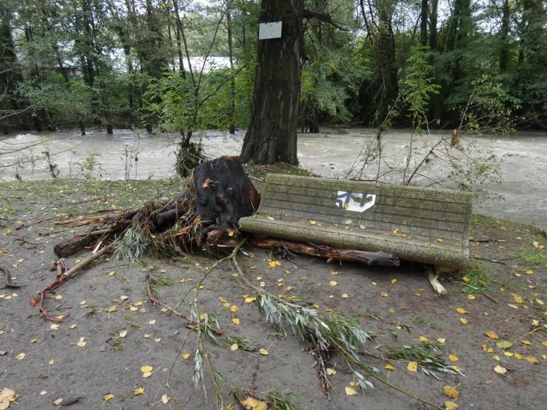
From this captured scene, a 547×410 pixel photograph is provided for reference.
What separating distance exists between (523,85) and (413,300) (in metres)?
20.2

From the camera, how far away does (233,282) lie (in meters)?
3.57

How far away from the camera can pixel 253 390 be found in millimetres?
2229

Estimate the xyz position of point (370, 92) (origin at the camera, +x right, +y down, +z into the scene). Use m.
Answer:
(5.65, -6.55, 21.79)

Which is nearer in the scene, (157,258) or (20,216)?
(157,258)

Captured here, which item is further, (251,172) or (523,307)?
(251,172)

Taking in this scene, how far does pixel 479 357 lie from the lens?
8.17 feet

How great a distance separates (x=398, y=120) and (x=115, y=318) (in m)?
23.3

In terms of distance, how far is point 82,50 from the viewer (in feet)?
59.8

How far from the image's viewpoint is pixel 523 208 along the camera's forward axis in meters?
9.00

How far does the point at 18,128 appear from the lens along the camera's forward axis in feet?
71.7

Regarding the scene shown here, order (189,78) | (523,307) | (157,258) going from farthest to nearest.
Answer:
(189,78) > (157,258) > (523,307)

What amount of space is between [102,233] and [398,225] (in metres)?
3.31

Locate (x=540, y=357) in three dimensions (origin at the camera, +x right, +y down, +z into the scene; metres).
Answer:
(1.77, 1.01, 2.49)

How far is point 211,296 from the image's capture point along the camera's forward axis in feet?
10.9

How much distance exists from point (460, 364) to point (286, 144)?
5.38m

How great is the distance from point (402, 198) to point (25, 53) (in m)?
20.0

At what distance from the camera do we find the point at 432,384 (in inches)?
89.1

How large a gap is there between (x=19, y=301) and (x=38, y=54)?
58.1 ft

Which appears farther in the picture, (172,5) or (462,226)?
(172,5)

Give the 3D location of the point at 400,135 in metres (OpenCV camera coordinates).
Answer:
(6.76, -3.71, 20.06)

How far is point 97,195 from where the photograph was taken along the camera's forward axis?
6.44 m

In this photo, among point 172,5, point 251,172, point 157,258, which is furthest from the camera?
point 172,5
